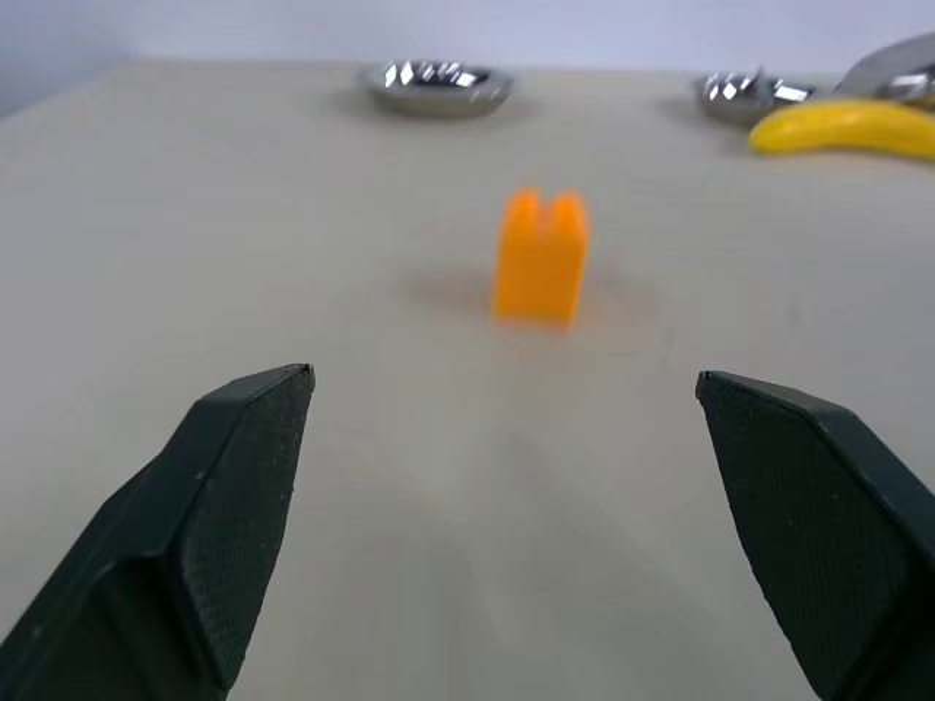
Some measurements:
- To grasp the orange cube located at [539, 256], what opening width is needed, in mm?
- Roughly 34mm.
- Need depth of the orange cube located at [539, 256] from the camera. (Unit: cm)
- Roughly 22.2cm.
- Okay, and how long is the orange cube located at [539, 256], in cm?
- Roughly 5.1cm.
